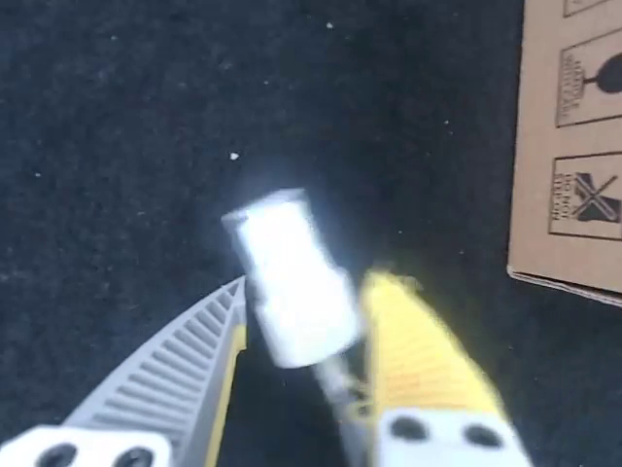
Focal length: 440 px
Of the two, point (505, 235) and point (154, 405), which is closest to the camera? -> point (154, 405)
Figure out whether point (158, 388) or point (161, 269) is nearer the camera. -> point (158, 388)
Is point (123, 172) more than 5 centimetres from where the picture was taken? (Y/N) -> Y
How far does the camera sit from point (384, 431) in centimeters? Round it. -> 8
